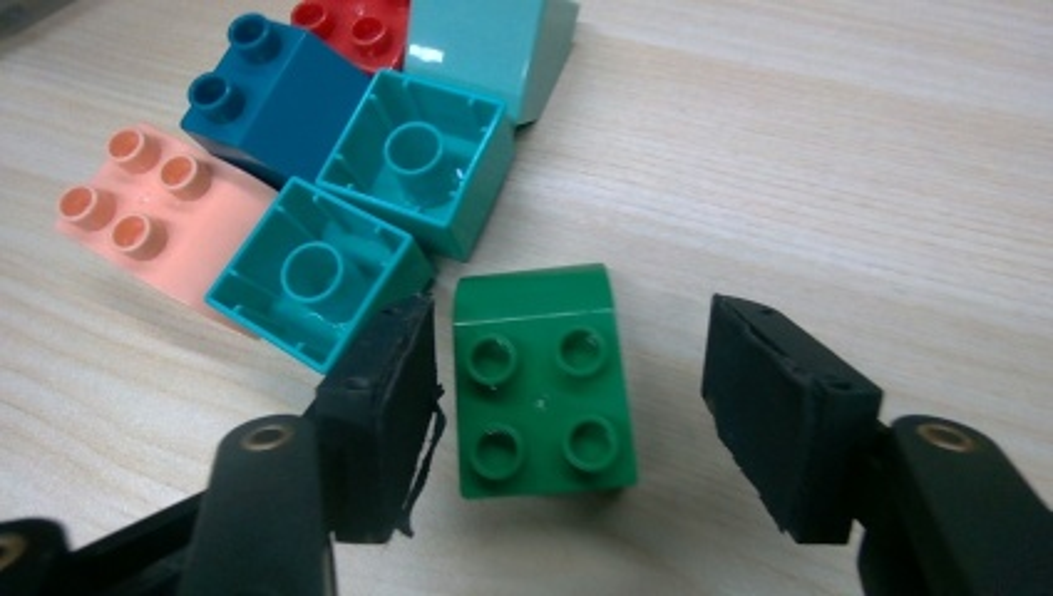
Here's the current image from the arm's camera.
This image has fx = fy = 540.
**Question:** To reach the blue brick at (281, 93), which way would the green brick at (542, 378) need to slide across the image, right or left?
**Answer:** left

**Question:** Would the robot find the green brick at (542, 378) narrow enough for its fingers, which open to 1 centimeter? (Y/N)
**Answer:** N

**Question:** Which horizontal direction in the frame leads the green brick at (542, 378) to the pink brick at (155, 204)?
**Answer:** left

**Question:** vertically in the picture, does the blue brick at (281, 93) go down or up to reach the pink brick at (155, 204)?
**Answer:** down

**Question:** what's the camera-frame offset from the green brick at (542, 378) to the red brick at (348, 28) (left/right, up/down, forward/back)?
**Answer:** left 4.5 centimeters / up 7.9 centimeters / forward 2.2 centimeters

